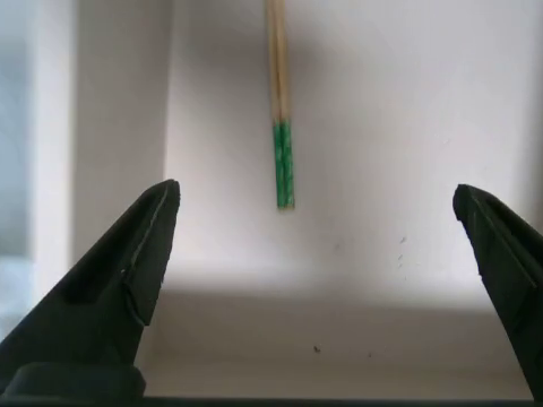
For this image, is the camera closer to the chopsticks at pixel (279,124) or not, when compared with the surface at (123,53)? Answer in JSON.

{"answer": false}

